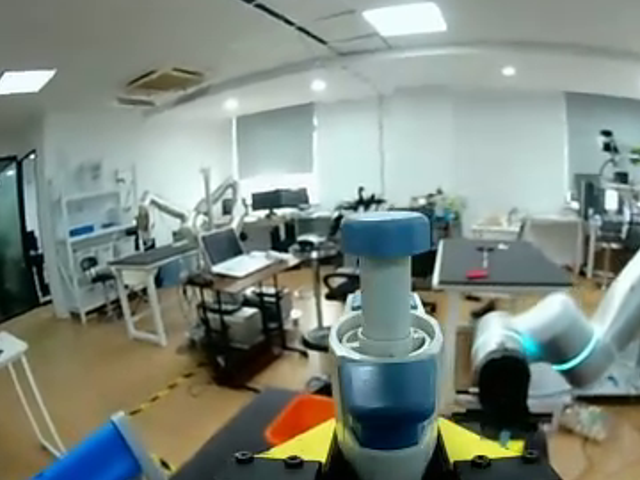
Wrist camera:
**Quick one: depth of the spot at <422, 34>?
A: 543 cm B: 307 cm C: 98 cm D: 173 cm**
B

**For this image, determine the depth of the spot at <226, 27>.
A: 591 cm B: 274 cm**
B

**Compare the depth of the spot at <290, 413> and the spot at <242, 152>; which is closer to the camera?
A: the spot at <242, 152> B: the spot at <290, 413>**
B

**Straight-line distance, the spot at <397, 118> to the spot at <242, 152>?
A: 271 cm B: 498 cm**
A

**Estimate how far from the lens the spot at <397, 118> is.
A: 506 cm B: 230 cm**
A

